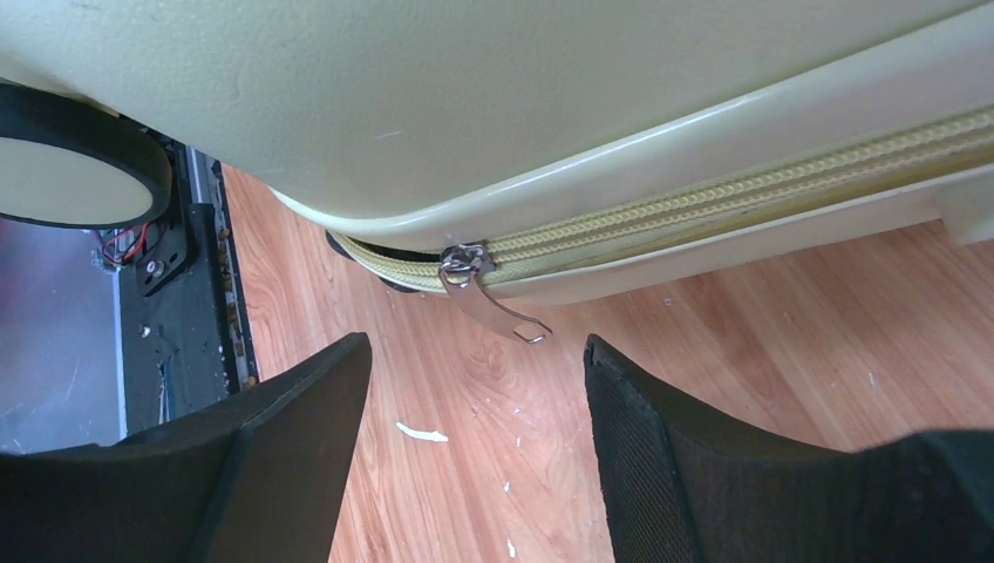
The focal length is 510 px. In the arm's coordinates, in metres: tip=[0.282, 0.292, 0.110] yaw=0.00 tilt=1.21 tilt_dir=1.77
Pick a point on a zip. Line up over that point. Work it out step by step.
Zip: pixel (578, 249)
Spot straight below the gripper: (572, 376)
Error right in the image ≈ 0.043 m
Error up in the image ≈ 0.012 m
Image right, in the arm's axes = (cos(yaw), sin(yaw)) = (cos(0.00), sin(0.00)) = (1.000, 0.000)
Image up, in the arm's axes = (-sin(yaw), cos(yaw)) = (0.000, 1.000)
Move = error right × image right + error up × image up = 0.043 × (1.000, 0.000) + 0.012 × (0.000, 1.000) = (0.043, 0.012) m
Target = tip + move = (0.282, 0.292) + (0.043, 0.012) = (0.325, 0.304) m
Distance to move = √(0.043² + 0.012²) = 0.045 m
Lined up already (within 0.02 m)? 0.045 ≥ 0.02, so no
